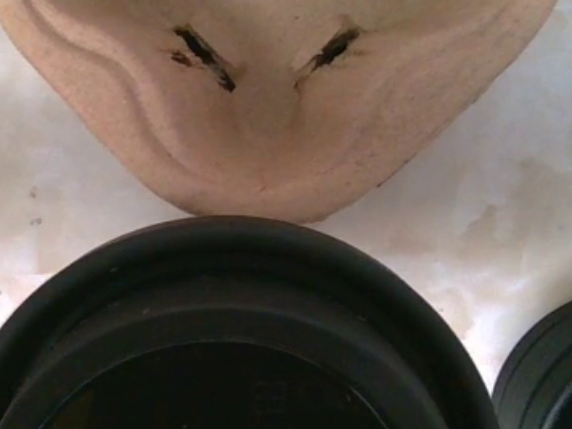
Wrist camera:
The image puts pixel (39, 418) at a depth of 8 cm.
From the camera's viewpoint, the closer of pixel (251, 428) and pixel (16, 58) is pixel (251, 428).
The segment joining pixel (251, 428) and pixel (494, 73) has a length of 9 cm.
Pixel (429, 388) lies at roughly 10 cm from the camera.
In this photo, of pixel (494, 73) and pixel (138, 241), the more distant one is pixel (494, 73).
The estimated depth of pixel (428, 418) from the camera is 8 cm.
